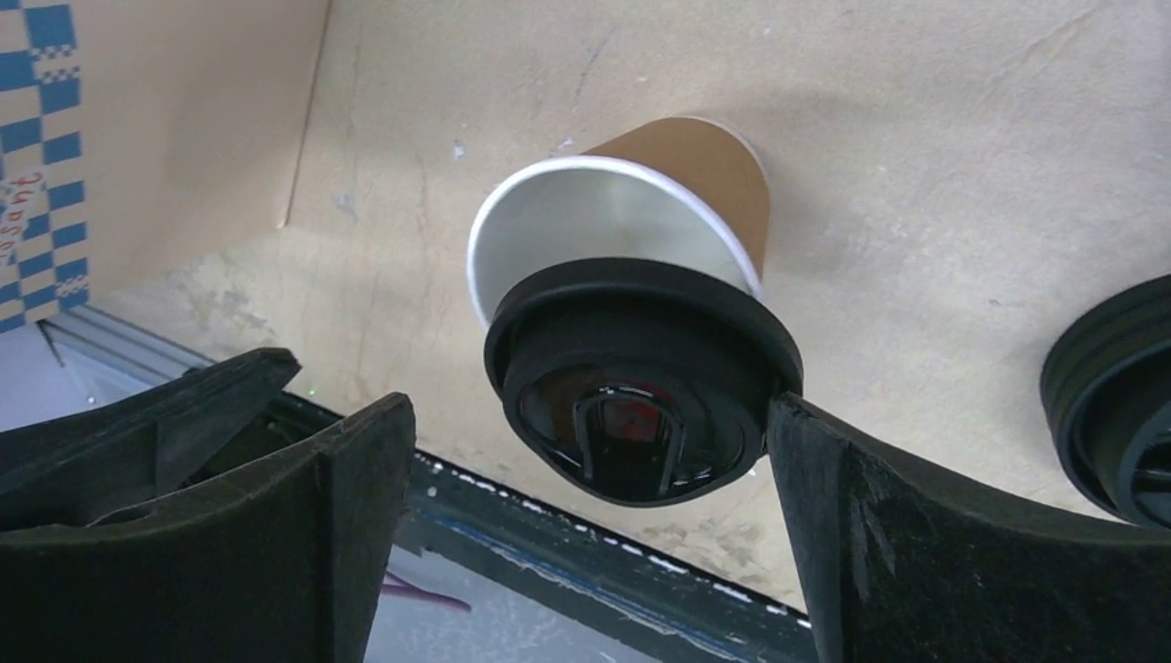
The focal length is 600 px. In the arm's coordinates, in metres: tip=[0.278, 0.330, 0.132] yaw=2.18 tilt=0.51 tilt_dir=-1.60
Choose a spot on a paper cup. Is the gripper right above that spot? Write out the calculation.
Paper cup: at (648, 176)
Going straight down, the gripper lands at: (590, 402)
Gap right in the image ≈ 0.003 m
Gap up in the image ≈ 0.049 m
Image right, in the arm's axes = (cos(yaw), sin(yaw)) = (cos(2.18), sin(2.18)) = (-0.572, 0.820)
Image up, in the arm's axes = (-sin(yaw), cos(yaw)) = (-0.820, -0.572)
Move = gap right × image right + gap up × image up = 0.003 × (-0.572, 0.820) + 0.049 × (-0.820, -0.572) = (-0.042, -0.026) m
New position = tip + move = (0.278, 0.330) + (-0.042, -0.026) = (0.236, 0.304) m
Length of the move = √((-0.042)² + (-0.026)²) = 0.049 m
Lined up (within 0.02 m)? 0.049 ≥ 0.02, so no
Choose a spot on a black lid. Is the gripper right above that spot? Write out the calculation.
Black lid: at (640, 359)
Going straight down, the gripper lands at: (590, 402)
Gap right in the image ≈ 0.013 m
Gap up in the image ≈ 0.017 m
Image right, in the arm's axes = (cos(yaw), sin(yaw)) = (cos(2.18), sin(2.18)) = (-0.572, 0.820)
Image up, in the arm's axes = (-sin(yaw), cos(yaw)) = (-0.820, -0.572)
Move = gap right × image right + gap up × image up = 0.013 × (-0.572, 0.820) + 0.017 × (-0.820, -0.572) = (-0.021, 0.001) m
New position = tip + move = (0.278, 0.330) + (-0.021, 0.001) = (0.257, 0.331) m
Length of the move = √((-0.021)² + 0.001²) = 0.021 m
Lined up (within 0.02 m)? 0.021 ≥ 0.02, so no
